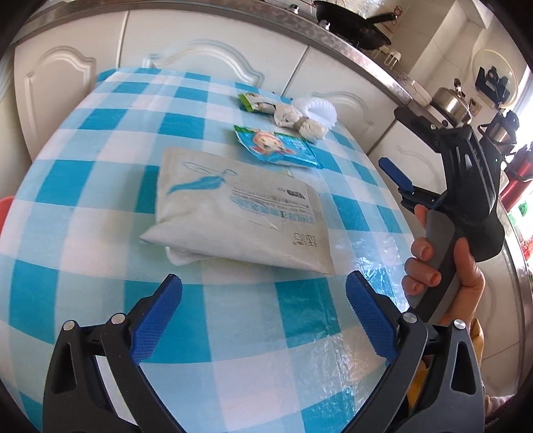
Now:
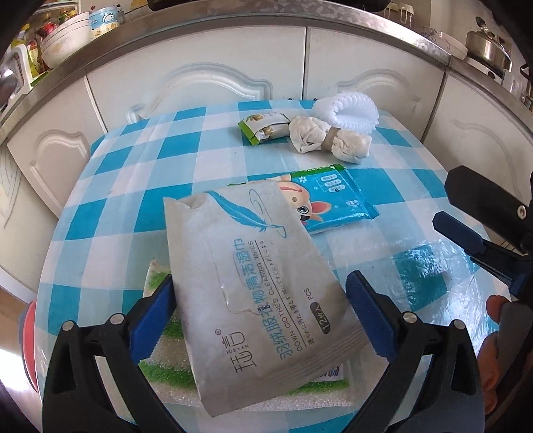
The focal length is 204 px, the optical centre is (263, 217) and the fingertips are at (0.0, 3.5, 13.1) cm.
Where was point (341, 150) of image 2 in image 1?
[306, 131]
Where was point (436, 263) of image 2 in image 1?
[363, 213]
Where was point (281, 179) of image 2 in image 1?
[268, 132]
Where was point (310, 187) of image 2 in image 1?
[284, 141]
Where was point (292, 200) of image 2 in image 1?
[274, 143]
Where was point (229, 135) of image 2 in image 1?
[230, 100]
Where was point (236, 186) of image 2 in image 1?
[238, 128]
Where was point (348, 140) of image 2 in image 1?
[312, 126]
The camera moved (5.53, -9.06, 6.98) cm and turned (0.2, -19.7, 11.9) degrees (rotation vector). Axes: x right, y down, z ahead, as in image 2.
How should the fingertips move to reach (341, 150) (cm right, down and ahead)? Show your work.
In image 1: (306, 131)
Lens distortion: too large to triangulate
Depth by eye ≈ 20.6 cm
Right of the camera ≈ 8.6 cm
Down from the camera ≈ -7.4 cm
Offset = (right, down, depth) - fingertips = (8.6, -7.4, 20.6) - (0.0, 3.5, 13.1) = (8.6, -10.9, 7.5) cm
Between the fingers? no
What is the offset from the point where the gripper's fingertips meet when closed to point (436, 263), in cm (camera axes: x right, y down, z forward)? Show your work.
In image 1: (363, 213)
Lens distortion: too large to triangulate
Depth by eye ≈ 14.3 cm
Right of the camera ≈ 16.9 cm
Down from the camera ≈ 4.5 cm
Offset = (right, down, depth) - fingertips = (16.9, 4.5, 14.3) - (0.0, 3.5, 13.1) = (16.9, 1.0, 1.2) cm
Between the fingers? no
